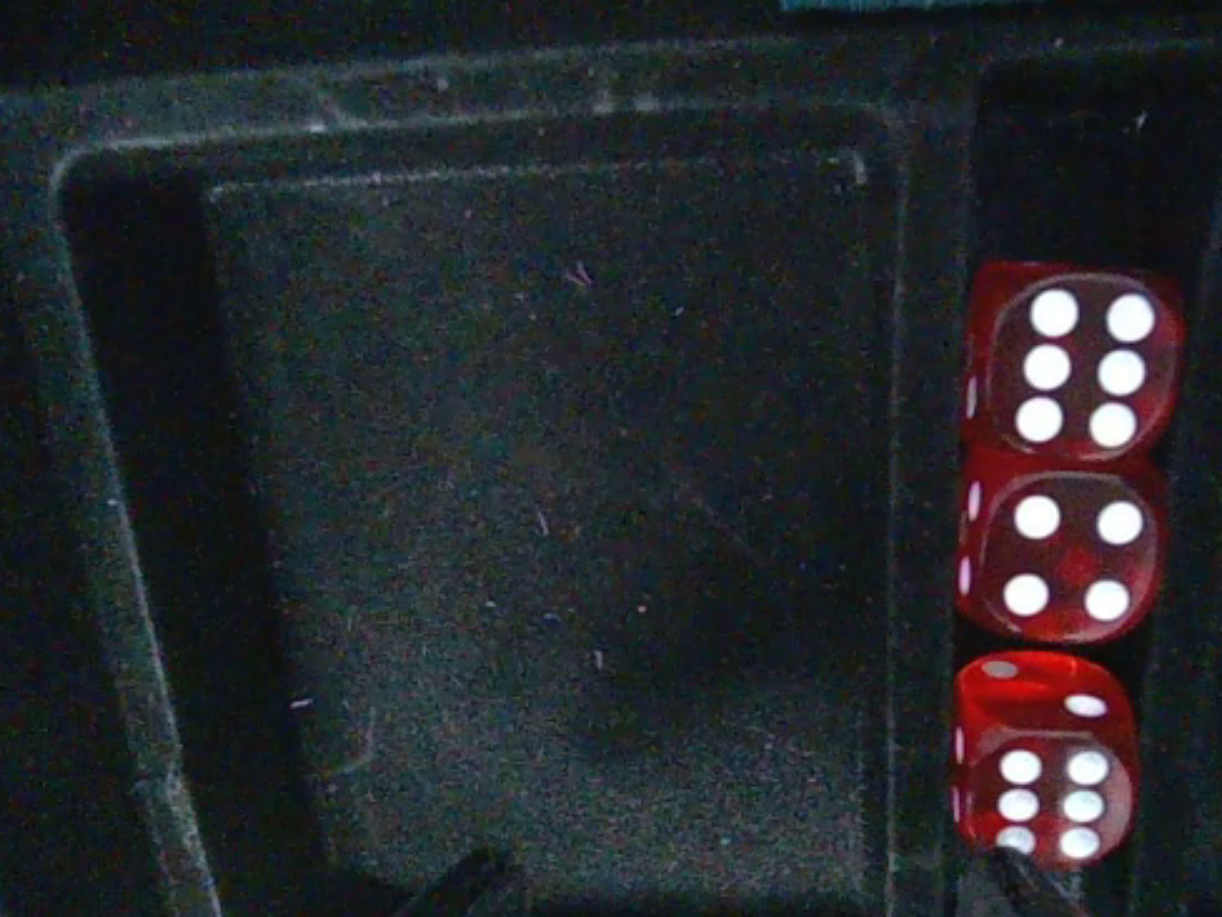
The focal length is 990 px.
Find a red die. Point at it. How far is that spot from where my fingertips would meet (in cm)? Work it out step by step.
Where the fingertips would meet: at (740, 897), depth: about 9.5 cm
Red die: at (1042, 752), depth: about 9.1 cm
Ahead = object depth - fingertip depth = 9.1 - 9.5 = -0.4 cm
Right of the fingertips: about 2.8 cm
Down from the fingertips: about -1.5 cm
Total distance = sqrt(ahead^2 + right^2 + down^2) = sqrt((-0.4)^2 + 2.8^2 + (-1.5)^2) = 3.2 cm
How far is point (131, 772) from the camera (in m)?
0.10
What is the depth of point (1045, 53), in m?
0.07
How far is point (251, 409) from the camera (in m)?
0.10
